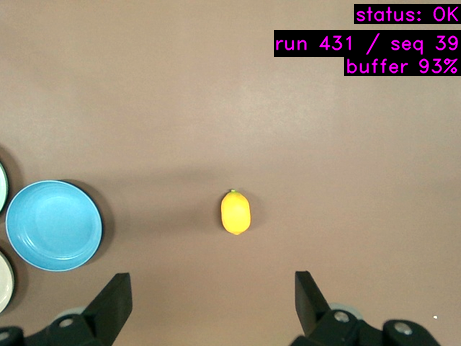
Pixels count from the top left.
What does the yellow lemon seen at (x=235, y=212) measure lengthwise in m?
~0.089 m

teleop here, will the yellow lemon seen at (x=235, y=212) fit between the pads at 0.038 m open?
Nope

